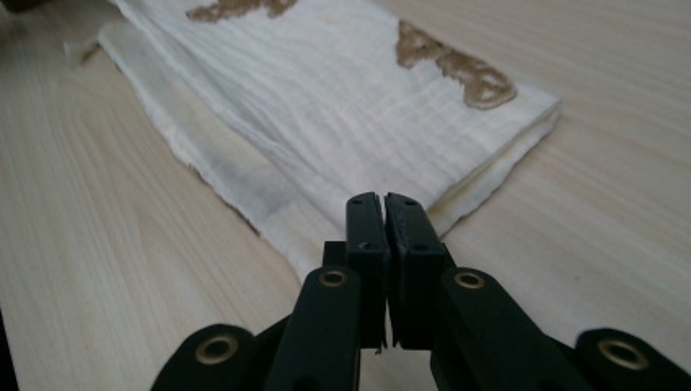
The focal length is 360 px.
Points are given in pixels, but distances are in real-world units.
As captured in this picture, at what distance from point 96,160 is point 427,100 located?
0.185m

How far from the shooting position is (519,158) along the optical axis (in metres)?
0.158

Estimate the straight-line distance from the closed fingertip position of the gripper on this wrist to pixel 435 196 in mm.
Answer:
39

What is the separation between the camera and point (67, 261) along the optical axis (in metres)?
0.164

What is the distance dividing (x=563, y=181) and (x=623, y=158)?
0.096ft

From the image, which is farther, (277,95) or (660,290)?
(277,95)

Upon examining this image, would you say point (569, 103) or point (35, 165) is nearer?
point (569, 103)

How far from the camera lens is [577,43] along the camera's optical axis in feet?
0.641

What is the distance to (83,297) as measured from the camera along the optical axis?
15.2 cm

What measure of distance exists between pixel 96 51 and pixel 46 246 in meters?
0.169

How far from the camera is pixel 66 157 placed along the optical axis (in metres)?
0.204

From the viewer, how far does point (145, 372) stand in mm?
131

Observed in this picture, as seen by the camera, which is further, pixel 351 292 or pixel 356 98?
pixel 356 98

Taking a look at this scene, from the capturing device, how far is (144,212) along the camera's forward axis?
173 mm

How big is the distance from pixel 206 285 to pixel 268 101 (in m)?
0.104

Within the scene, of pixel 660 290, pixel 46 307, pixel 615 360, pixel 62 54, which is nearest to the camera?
pixel 615 360

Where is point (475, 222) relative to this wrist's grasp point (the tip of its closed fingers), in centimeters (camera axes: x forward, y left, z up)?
(3.3, -4.5, -0.5)

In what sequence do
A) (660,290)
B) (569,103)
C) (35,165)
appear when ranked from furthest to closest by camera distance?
(35,165) > (569,103) > (660,290)

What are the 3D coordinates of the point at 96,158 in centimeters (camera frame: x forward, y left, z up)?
(20.0, 14.1, 2.1)

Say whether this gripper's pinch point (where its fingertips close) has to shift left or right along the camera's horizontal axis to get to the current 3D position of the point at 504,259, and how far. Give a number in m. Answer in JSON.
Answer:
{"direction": "right", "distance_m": 0.052}

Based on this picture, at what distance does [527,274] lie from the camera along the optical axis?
0.132m

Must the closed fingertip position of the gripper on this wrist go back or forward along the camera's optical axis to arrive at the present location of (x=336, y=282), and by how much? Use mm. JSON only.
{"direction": "back", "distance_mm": 42}

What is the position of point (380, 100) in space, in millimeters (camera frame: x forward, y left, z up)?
(182, -18, 49)

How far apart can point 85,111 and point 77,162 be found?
1.78 inches

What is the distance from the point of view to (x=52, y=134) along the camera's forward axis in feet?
0.715

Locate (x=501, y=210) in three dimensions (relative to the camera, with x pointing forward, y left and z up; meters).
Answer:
(0.147, -0.065, -0.007)

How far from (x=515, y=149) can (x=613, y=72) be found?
0.251 ft
